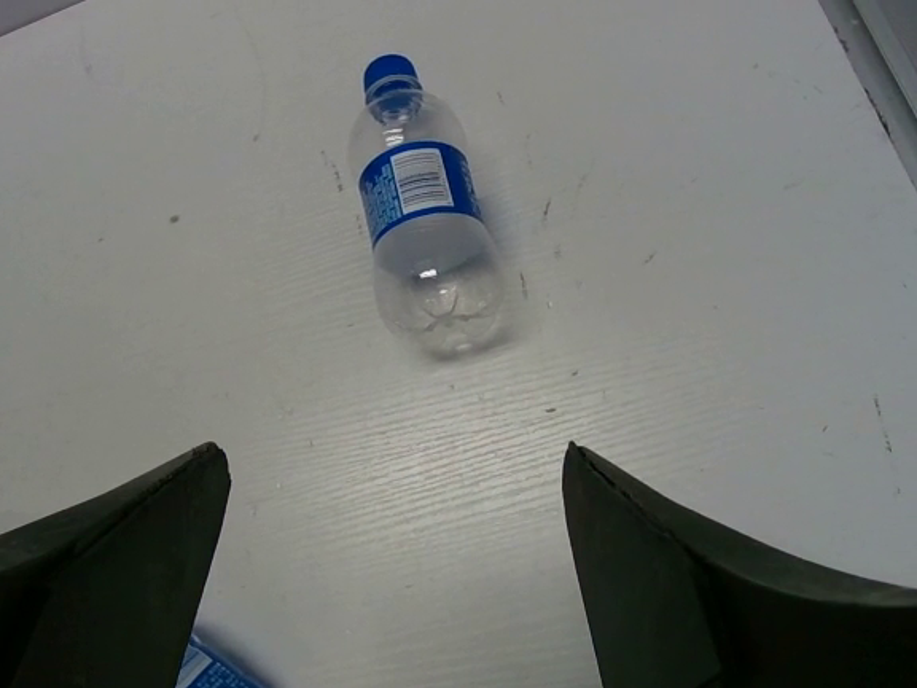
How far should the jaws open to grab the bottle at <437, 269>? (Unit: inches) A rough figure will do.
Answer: 2 in
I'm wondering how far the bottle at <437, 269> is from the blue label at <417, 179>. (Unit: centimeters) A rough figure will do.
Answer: 4 cm
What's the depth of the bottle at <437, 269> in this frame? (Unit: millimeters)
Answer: 310 mm
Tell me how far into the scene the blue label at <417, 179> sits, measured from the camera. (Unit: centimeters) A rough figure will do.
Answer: 29 cm
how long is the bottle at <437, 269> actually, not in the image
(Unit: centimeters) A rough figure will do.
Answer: 17 cm
